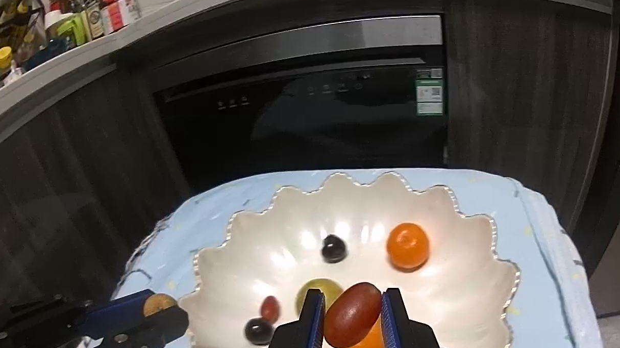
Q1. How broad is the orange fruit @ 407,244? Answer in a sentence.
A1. A gripper closing on the orange fruit @ 407,244 needs an opening of about 4.1cm.

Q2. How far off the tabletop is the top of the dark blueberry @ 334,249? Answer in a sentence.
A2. The top of the dark blueberry @ 334,249 is 2.4cm above the tabletop.

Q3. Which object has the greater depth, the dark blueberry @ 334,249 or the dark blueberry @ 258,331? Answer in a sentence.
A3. Looking at the dark blueberry @ 334,249 and the dark blueberry @ 258,331, the one further back is the dark blueberry @ 334,249.

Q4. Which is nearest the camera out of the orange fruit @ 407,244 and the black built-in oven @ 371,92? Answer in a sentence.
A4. Looking at the orange fruit @ 407,244 and the black built-in oven @ 371,92, what sits nearer the lens is the orange fruit.

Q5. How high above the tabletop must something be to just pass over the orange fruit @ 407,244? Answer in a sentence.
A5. Measured up from the tabletop, the highest point of the orange fruit @ 407,244 is at 4.0cm.

